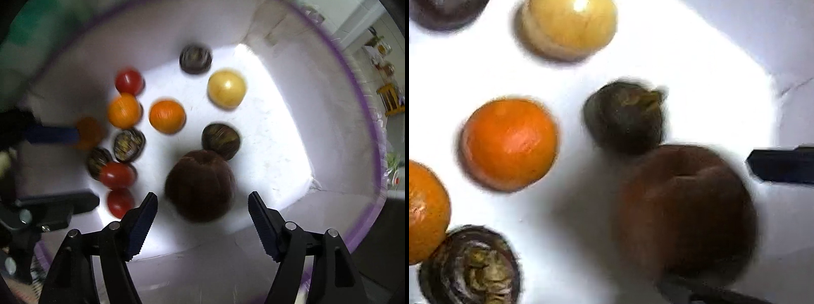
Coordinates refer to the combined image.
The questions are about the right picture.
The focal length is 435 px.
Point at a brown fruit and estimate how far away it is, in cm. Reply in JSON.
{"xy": [685, 219], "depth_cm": 19.2}
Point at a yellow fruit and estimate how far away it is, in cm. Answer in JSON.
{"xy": [569, 15], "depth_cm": 20.5}
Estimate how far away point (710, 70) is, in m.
0.268
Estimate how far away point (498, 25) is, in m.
0.229
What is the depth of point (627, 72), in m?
0.251
